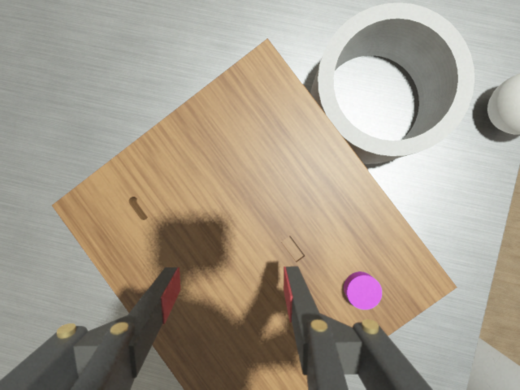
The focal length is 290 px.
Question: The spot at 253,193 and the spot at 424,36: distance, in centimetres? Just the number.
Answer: 15.2

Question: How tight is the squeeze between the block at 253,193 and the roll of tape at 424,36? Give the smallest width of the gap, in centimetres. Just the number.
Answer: 0.5

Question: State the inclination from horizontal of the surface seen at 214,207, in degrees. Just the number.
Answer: 0

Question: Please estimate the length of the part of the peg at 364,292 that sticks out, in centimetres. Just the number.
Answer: 0.8

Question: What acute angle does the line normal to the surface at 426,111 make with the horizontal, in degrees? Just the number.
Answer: 0

